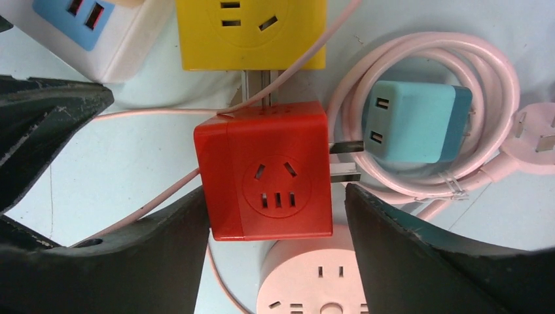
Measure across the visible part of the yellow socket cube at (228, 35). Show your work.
Real size ≈ 5.6 cm
Opposite edges: (179, 35), (320, 35)
Size in pixels = 320 - 179 = 141 px
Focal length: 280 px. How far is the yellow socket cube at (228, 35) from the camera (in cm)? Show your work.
Depth = focal length × real size / size in pixels = 280 × 5.6 / 141 = 11.1 cm
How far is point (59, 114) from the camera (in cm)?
13.1
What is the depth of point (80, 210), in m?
0.209
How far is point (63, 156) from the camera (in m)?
0.196
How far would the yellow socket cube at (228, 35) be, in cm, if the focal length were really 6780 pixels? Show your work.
Depth = focal length × real size / size in pixels = 6780 × 5.6 / 141 = 269.3 cm
